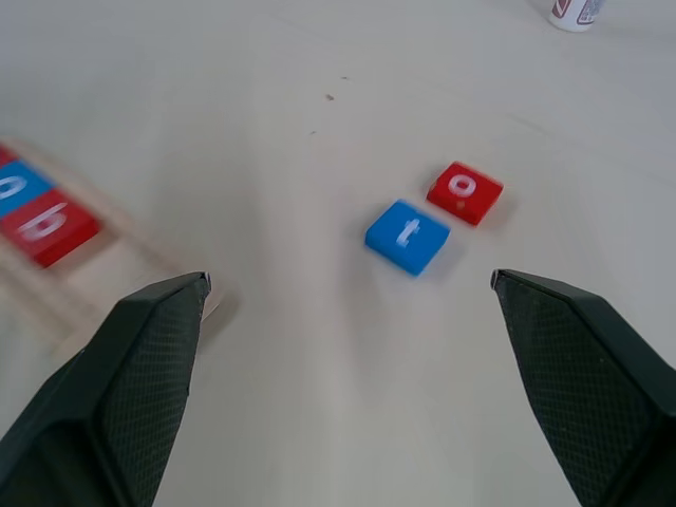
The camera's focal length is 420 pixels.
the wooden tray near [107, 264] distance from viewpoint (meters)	0.207
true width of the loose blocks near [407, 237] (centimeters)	3.4
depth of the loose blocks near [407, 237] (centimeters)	21.5
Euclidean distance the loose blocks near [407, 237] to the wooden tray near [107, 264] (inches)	6.0
